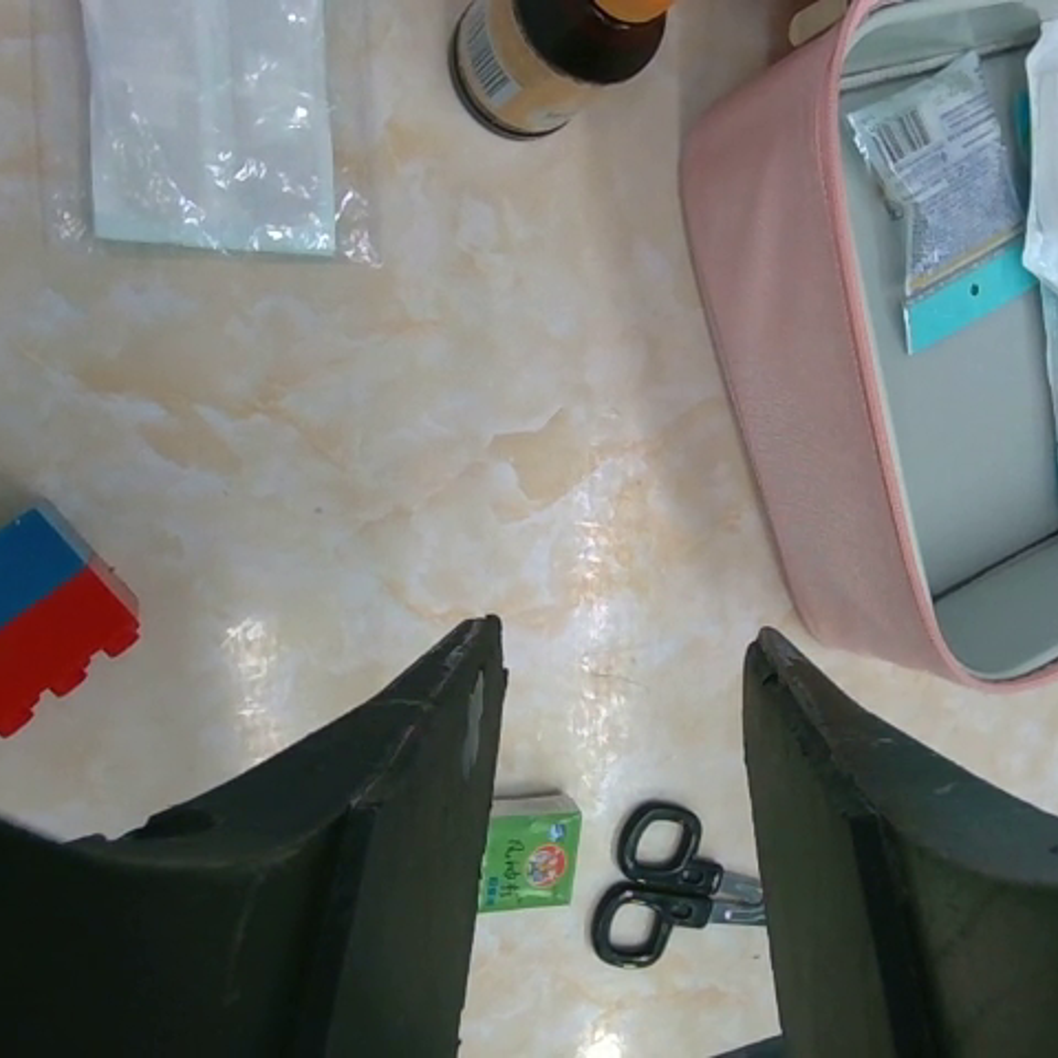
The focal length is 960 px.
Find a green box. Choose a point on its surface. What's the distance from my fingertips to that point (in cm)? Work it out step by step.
Where the fingertips would meet: pixel (615, 653), depth ≈ 14.9 cm
Green box: pixel (532, 849), depth ≈ 32.0 cm
Forward = object depth − fingertip depth = 32.0 − 14.9 = 17.1 cm
Right of the fingertips ≈ -2.8 cm
Down from the fingertips ≈ 8.8 cm
Total distance = √(forward² + right² + down²) = √(17.1² + (-2.8)² + 8.8²) = 19.4 cm
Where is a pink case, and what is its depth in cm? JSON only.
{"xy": [765, 192], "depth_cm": 29.2}
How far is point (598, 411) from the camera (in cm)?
33.4
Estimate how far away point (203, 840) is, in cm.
6.7
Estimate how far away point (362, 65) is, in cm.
28.9
